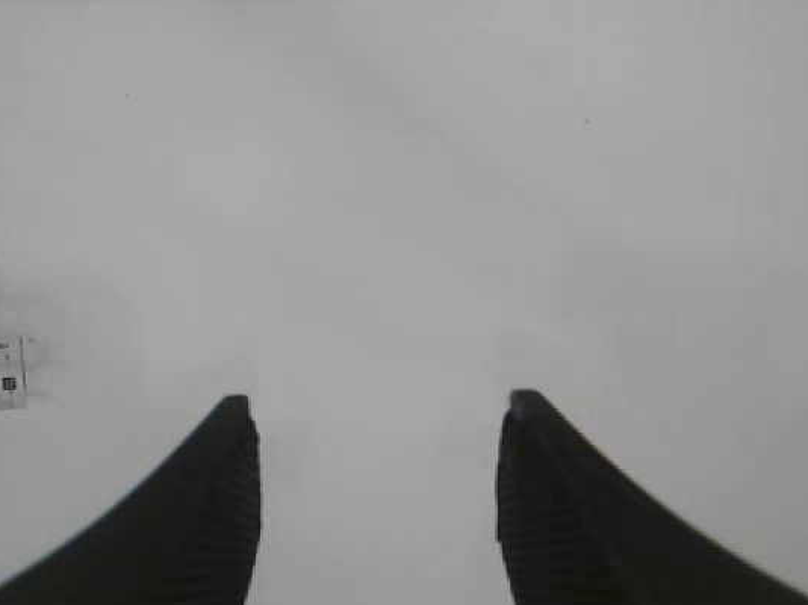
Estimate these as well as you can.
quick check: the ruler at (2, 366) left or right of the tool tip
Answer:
left
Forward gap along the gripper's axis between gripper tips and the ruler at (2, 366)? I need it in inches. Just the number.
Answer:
6
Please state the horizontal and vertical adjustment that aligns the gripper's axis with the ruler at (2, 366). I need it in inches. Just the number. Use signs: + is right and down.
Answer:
(-6, 3)
